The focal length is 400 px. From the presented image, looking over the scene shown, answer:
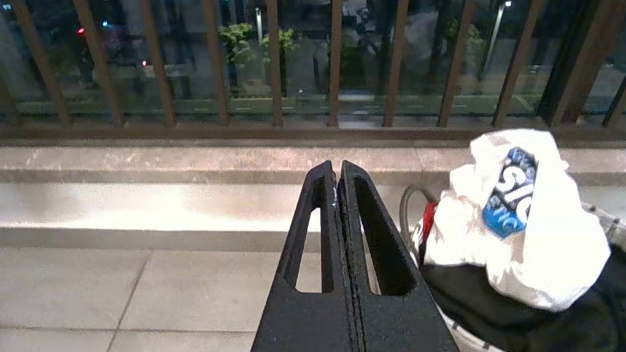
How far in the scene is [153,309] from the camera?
91.3 cm

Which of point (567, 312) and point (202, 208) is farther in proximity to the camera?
point (202, 208)

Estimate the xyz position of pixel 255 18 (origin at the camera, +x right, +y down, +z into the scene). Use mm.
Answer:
(-121, -325, 824)

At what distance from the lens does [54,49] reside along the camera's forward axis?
0.87m

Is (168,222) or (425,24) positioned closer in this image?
(425,24)

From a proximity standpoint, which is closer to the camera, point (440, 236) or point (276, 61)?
point (440, 236)

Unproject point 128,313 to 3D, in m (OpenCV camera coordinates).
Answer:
(-0.434, 0.323, 0.903)

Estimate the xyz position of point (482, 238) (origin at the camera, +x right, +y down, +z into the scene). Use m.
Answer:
(0.248, 0.093, 0.588)

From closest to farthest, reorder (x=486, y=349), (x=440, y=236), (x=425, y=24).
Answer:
1. (x=486, y=349)
2. (x=440, y=236)
3. (x=425, y=24)

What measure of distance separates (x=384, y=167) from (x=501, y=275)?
0.40 metres

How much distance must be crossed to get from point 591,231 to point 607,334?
0.14m

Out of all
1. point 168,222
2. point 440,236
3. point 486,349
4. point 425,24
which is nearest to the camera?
point 486,349

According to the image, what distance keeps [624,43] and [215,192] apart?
38.01 inches

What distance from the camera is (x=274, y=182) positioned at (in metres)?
0.91

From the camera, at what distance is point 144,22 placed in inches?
31.87

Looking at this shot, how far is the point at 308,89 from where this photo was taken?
3.027ft

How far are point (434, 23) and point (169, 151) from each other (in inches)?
25.90

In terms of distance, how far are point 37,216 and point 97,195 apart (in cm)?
20.3

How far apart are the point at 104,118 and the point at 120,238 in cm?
31.9

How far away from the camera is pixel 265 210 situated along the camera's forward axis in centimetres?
99.5

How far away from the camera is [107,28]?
0.84 meters

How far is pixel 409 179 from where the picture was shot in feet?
2.98

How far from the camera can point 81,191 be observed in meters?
0.97
